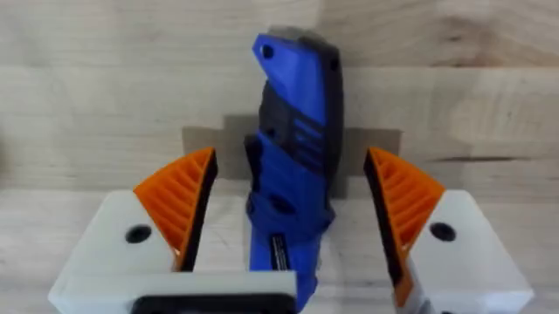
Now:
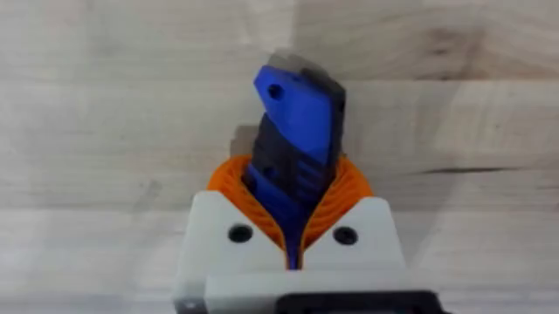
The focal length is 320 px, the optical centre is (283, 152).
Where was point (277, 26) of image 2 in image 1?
[301, 15]
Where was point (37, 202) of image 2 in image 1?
[74, 181]
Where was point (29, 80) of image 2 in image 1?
[77, 64]
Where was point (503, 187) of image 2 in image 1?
[518, 176]
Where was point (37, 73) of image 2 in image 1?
[85, 58]
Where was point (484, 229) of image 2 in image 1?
[499, 220]
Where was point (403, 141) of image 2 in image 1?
[418, 127]
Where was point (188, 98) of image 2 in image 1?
[217, 82]
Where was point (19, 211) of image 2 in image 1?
[57, 189]
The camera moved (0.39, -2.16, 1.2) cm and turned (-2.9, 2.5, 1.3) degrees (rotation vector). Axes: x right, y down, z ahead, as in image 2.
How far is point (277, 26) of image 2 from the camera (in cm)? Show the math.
In image 1: (301, 15)
Lens distortion: small
With the camera's turn undone = (301, 15) rotated by (2.9, -2.5, -1.3) degrees = (284, -5)
Shift in y = -5 - 26 = -31 px
Pixels from centre = -5 - 152 = -157 px
Depth = (focal length * move down - pixels from centre * move ahead) / shift = (320 * (-2.16) - (-157) * 1.2) / (-31) = (-691.2 - (-188.4)) / (-31) = -502.8 / (-31) = 16.2 cm
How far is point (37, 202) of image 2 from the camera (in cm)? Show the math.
In image 1: (74, 181)
Lens distortion: small
With the camera's turn undone = (74, 181) rotated by (2.9, -2.5, -1.3) degrees = (55, 170)
Shift in y = 170 - 202 = -32 px
Pixels from centre = 170 - 152 = 18 px
Depth = (focal length * move down - pixels from centre * move ahead) / shift = (320 * (-2.16) - 18 * 1.2) / (-32) = (-691.2 - 21.6) / (-32) = -712.8 / (-32) = 22.3 cm
